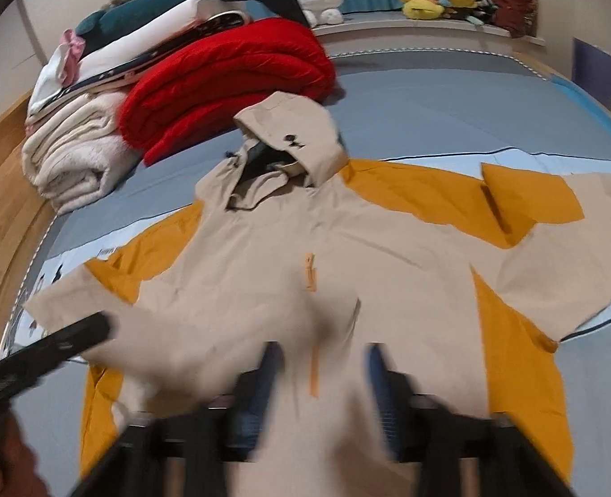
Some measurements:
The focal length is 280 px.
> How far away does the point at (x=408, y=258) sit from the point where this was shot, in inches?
11.2 inches.
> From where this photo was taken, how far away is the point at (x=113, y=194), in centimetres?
Roughly 67.8 centimetres.
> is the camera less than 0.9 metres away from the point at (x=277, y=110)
Yes.
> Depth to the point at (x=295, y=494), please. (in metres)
Depth: 0.165 metres.
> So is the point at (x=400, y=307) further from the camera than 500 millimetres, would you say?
No.
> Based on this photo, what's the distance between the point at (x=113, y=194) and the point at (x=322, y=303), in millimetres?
Close to 755 millimetres.
